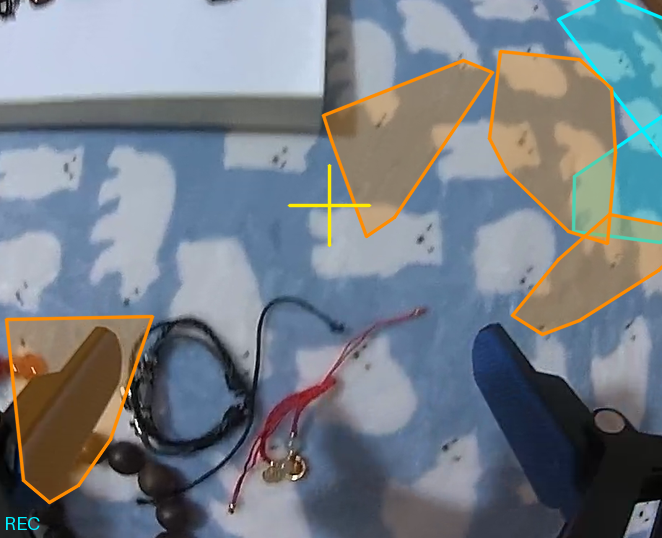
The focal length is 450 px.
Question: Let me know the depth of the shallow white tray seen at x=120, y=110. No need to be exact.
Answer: Close to 0.23 m.

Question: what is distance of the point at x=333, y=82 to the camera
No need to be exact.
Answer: Depth: 0.27 m.

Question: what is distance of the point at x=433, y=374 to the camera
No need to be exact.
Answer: The point at x=433, y=374 sits about 0.23 m away.

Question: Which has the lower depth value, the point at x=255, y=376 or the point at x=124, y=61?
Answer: That would be the point at x=255, y=376.

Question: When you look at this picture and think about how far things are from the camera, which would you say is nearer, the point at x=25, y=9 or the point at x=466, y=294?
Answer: The point at x=466, y=294 sits closer.

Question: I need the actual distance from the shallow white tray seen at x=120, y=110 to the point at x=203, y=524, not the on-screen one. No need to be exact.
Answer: About 0.24 m.

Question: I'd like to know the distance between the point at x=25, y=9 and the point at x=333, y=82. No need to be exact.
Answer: Estimated: 0.30 m.

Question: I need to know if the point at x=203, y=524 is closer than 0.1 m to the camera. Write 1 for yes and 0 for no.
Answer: 0

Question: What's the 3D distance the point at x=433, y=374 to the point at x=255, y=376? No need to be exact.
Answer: Straight line: 0.09 m.

